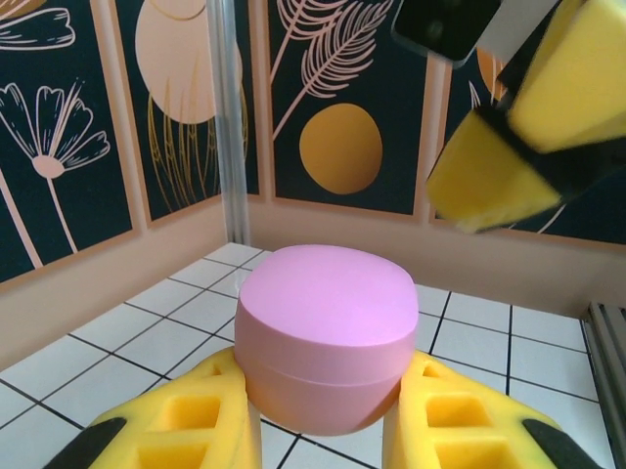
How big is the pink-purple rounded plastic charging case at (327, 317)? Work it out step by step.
Real span ≈ 4.4 cm
Edge pixels: (308, 432), (339, 247)
Span in pixels = sqrt((339 - 308)^2 + (432 - 247)^2) = 188 px
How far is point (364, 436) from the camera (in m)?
0.41
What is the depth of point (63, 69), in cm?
53.2
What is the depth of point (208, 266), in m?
0.79
